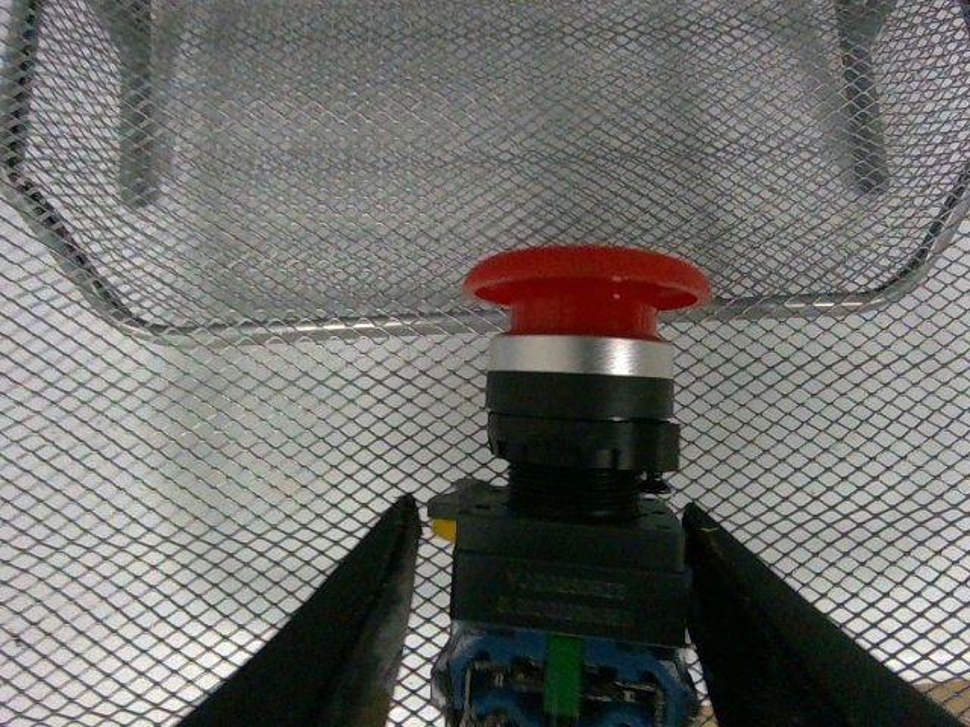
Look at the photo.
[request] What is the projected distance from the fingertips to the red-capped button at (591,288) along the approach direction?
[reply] 1.2 cm
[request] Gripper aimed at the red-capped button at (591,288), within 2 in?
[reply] yes
